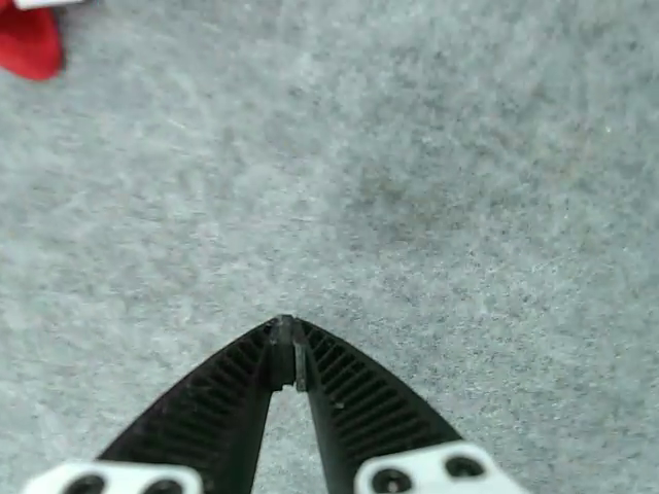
Prompt: Could you check if point (540, 191) is closer to the camera than 220 mm? Write 1 for yes and 0 for no.
Response: 1

Prompt: Estimate how far from the lens point (600, 191) is.
Response: That's 142 mm.

Prompt: Along the viewing direction, how far away is point (252, 258)?
Response: Estimated at 152 mm.

